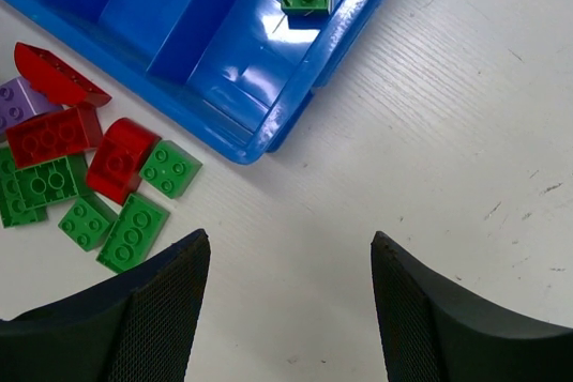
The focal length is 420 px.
Distance from the fingertips to the small square green brick located at x=86, y=224: 24 centimeters.
Ignoring sideways offset, the blue tray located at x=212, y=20 is ahead of the fingertips along the tool axis by 19 centimeters.
Along the gripper's pointing direction, the green lego located at x=169, y=168 lies ahead of the fingertips by 13 centimeters.
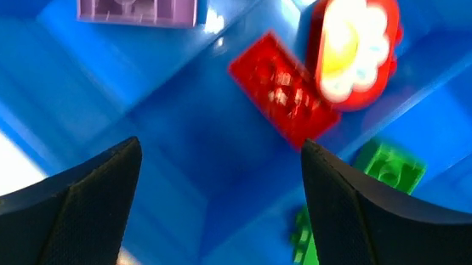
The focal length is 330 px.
Distance from the fingertips to the green brick located at x=383, y=162: 11 centimeters.
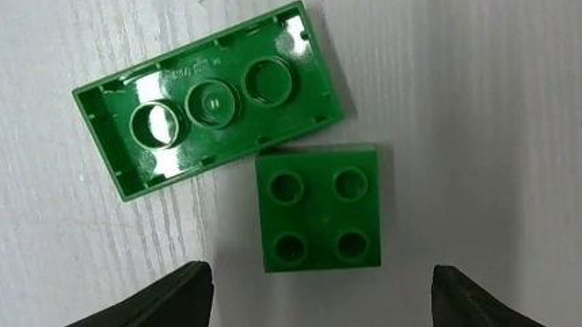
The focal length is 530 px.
Distance from the fingertips to the green brick located at x=247, y=88: 5 centimeters.
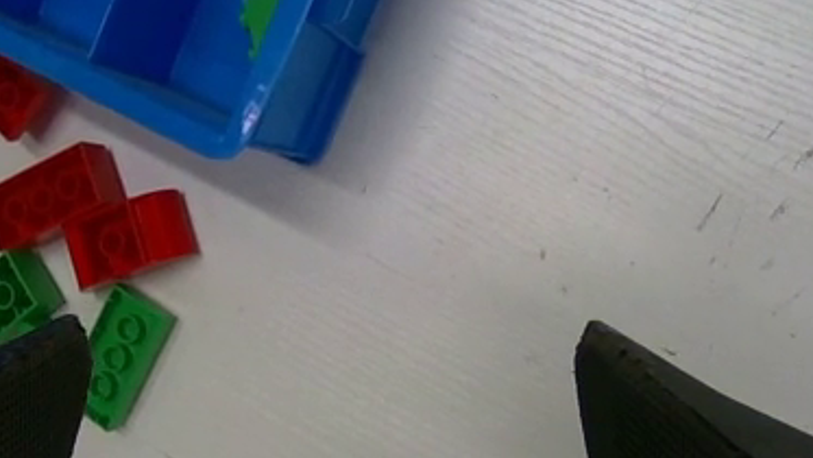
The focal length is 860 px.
Distance from the fingertips to the green brick located at x=131, y=334: 28 centimeters.
